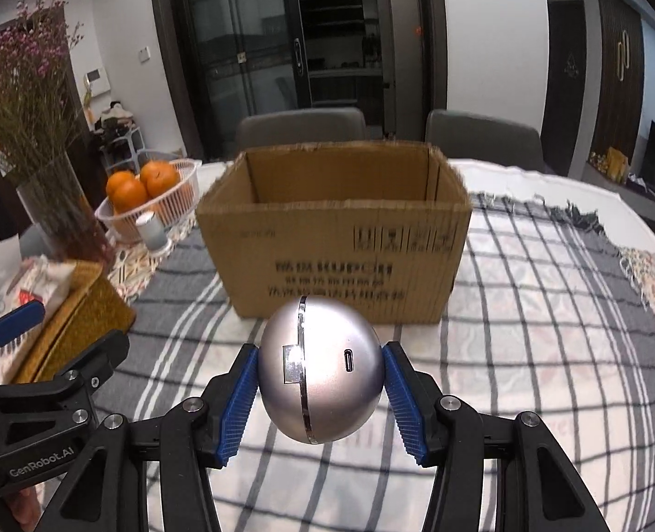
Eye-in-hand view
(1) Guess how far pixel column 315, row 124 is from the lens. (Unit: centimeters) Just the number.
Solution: 67.5
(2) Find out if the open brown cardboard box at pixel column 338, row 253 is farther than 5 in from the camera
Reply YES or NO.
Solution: YES
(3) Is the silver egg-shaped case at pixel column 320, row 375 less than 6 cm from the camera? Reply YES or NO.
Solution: NO
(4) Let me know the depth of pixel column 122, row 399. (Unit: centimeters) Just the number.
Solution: 24.0
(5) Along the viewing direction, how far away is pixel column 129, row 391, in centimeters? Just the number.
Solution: 24.9
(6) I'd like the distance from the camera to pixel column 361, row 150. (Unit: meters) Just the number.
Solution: 0.311
